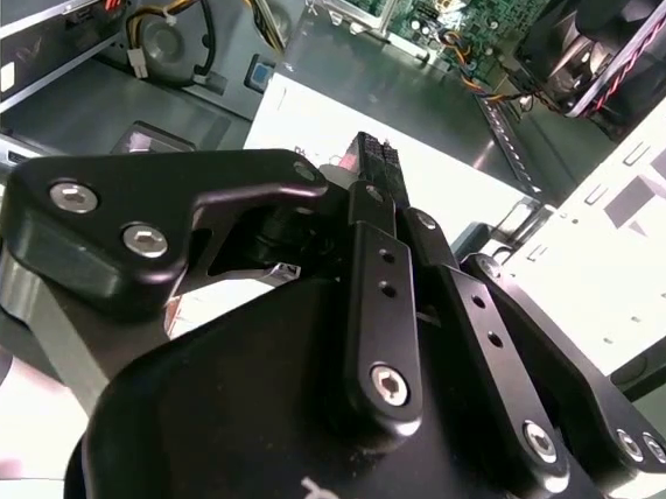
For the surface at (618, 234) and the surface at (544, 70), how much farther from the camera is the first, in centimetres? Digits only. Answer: 18.2
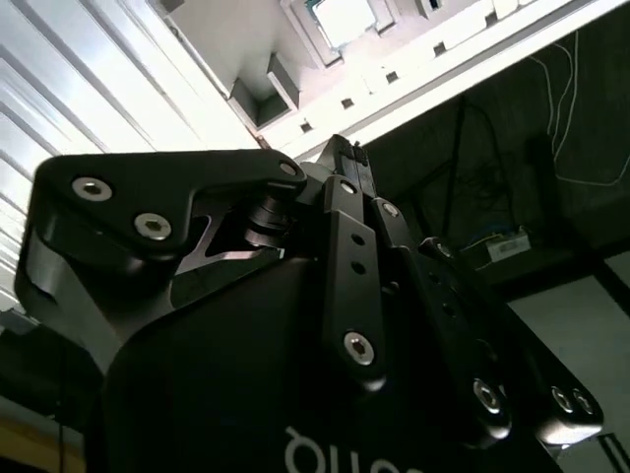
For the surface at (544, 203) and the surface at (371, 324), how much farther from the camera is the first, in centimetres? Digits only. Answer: 134.9
